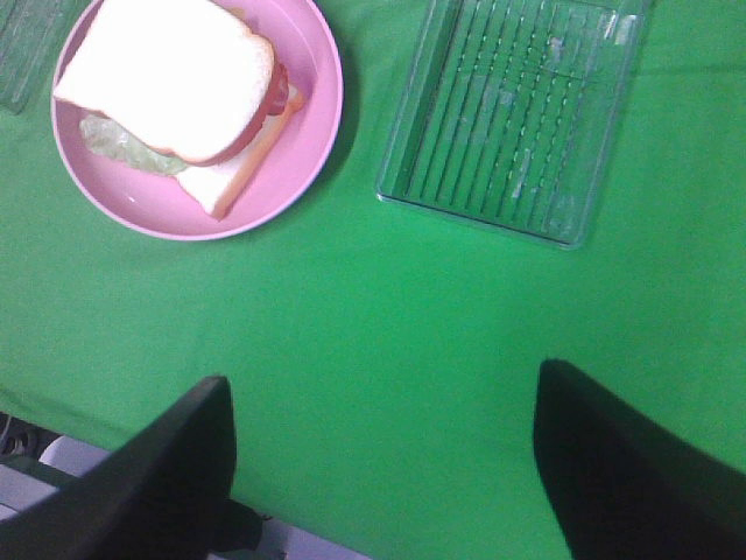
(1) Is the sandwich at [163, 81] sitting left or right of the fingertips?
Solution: It's left for the sandwich at [163, 81].
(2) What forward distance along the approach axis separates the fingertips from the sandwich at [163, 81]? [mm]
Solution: Roughly 318 mm.
